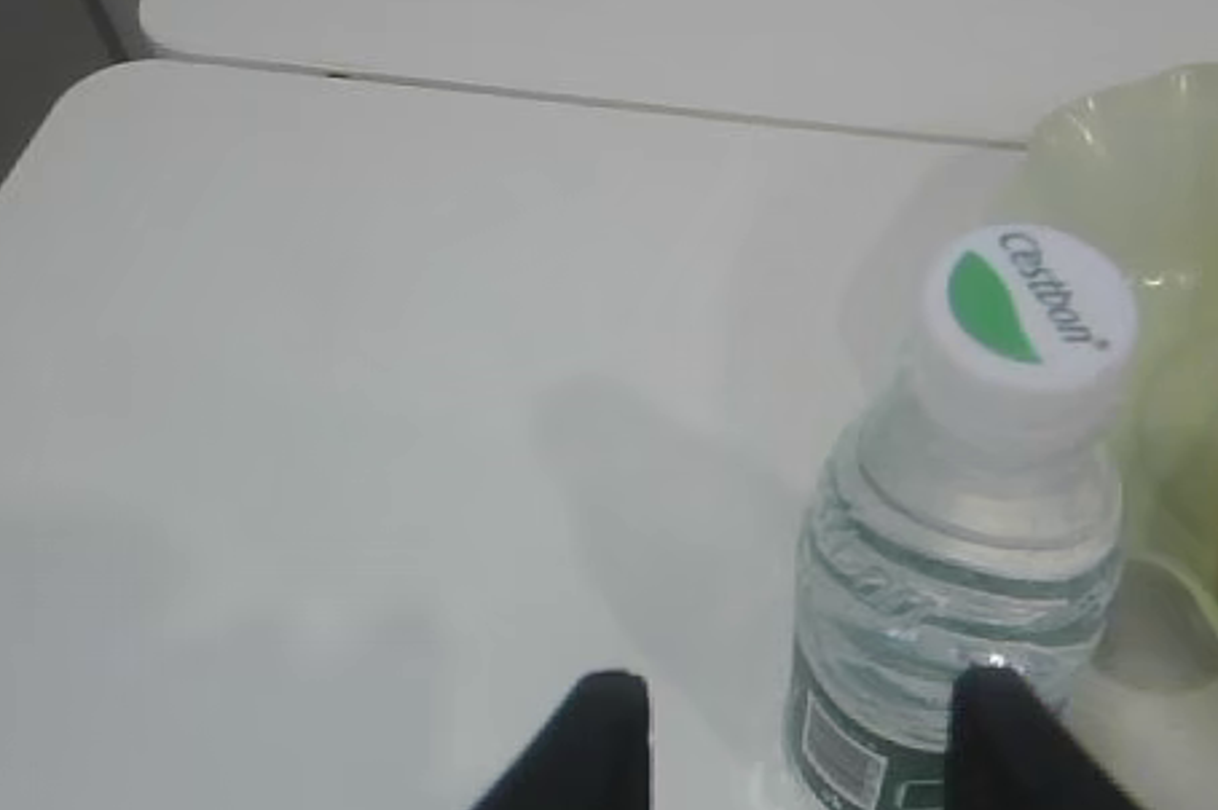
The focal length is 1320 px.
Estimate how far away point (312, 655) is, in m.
0.345
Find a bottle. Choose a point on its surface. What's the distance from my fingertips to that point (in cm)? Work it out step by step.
Where the fingertips would meet: pixel (804, 806), depth ~ 12.0 cm
Bottle: pixel (961, 535), depth ~ 21.7 cm
Ahead = object depth - fingertip depth = 21.7 - 12.0 = 9.7 cm
Right of the fingertips ~ 2.8 cm
Down from the fingertips ~ -1.6 cm
Distance = sqrt(ahead**2 + right**2 + down**2) = sqrt(9.7**2 + 2.8**2 + (-1.6)**2) = 10.2 cm
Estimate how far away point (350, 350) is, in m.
0.405
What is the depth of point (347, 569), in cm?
36.0
